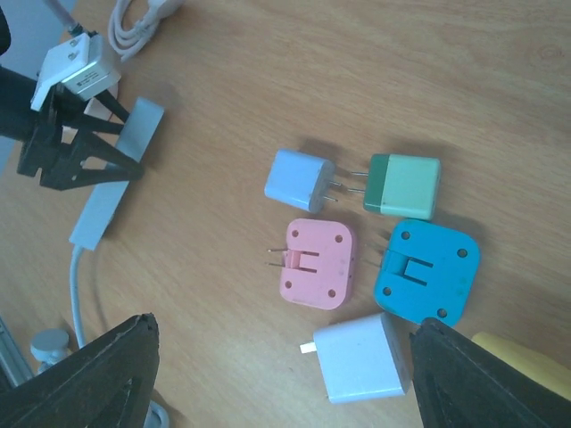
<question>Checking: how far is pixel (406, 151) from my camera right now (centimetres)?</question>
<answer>It's roughly 25.8 centimetres from the lens.</answer>
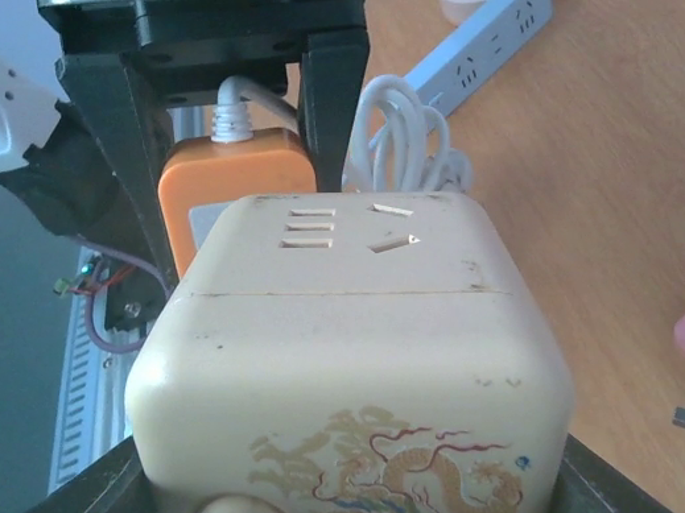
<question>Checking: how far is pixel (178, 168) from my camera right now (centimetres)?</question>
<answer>It's roughly 15.7 centimetres from the lens.</answer>
